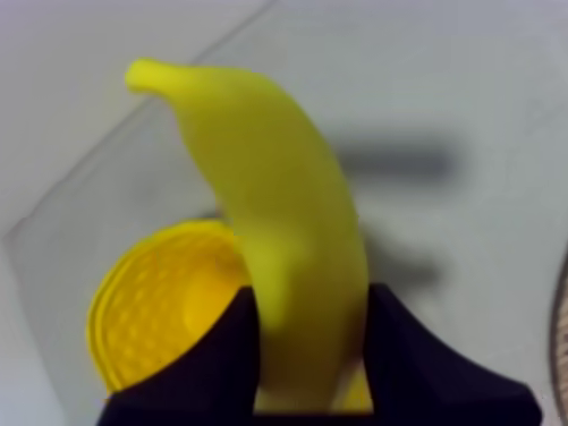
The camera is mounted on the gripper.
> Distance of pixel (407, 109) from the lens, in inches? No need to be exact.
13 in
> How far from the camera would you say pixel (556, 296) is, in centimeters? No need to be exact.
28 cm
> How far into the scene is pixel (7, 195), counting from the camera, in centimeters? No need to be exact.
52 cm
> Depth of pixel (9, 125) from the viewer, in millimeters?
417 mm
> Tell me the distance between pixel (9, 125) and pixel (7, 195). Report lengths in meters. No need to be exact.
0.15 m
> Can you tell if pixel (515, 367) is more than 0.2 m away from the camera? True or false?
True
